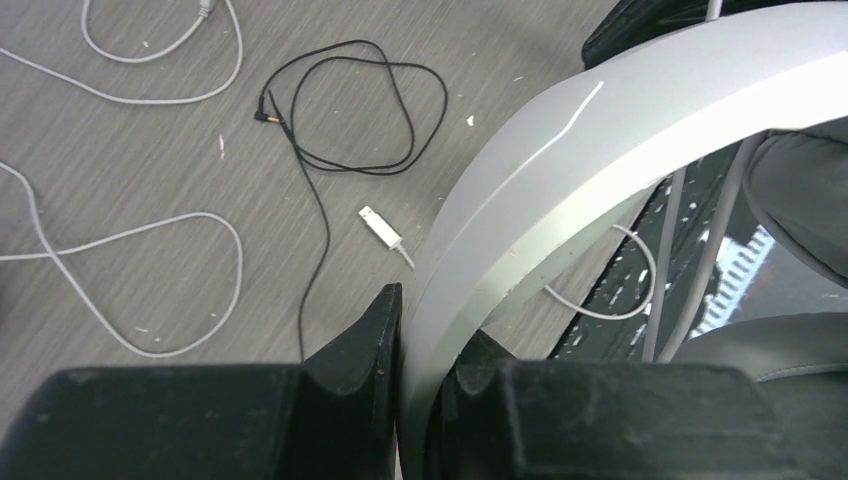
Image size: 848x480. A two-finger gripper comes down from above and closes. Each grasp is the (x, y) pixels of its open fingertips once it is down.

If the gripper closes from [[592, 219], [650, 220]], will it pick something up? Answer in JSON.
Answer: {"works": false, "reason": "misses"}

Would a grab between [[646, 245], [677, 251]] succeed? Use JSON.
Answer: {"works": true}

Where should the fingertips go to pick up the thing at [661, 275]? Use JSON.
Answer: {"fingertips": [[631, 251], [689, 264]]}

